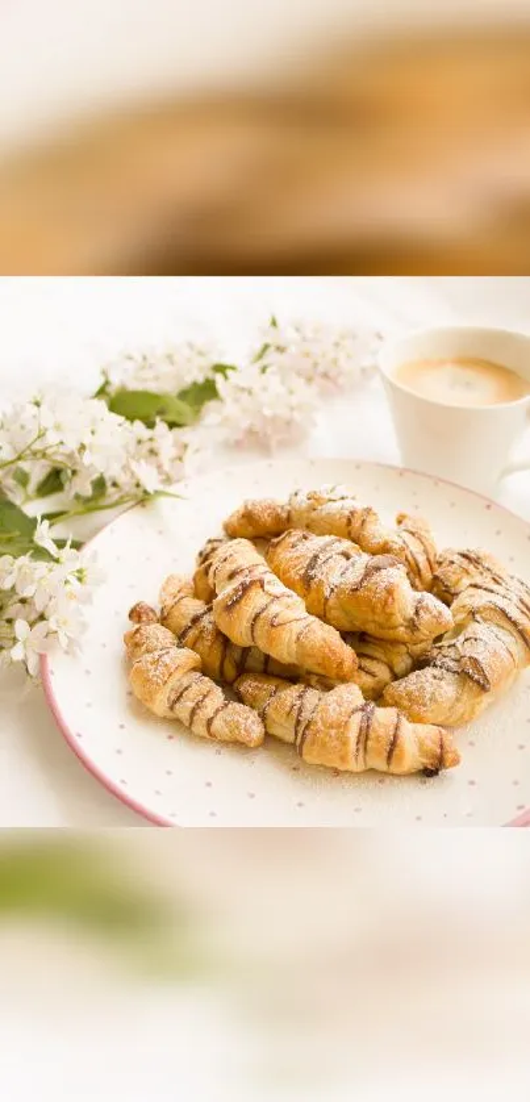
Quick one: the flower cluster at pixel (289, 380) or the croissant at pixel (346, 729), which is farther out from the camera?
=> the flower cluster
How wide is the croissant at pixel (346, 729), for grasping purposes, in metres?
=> around 0.032 m
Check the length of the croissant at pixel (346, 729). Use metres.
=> around 0.087 m
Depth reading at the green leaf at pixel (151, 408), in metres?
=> around 0.831 m
